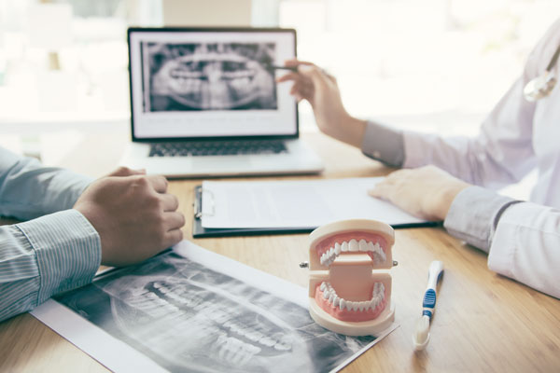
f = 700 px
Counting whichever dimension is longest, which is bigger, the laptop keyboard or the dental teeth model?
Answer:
laptop keyboard
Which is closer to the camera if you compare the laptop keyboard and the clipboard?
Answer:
clipboard
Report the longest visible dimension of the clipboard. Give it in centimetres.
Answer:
30.1
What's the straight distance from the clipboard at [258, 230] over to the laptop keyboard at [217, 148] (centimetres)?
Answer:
34.5
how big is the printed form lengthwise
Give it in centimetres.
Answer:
29.4
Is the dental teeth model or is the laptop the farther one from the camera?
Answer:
laptop
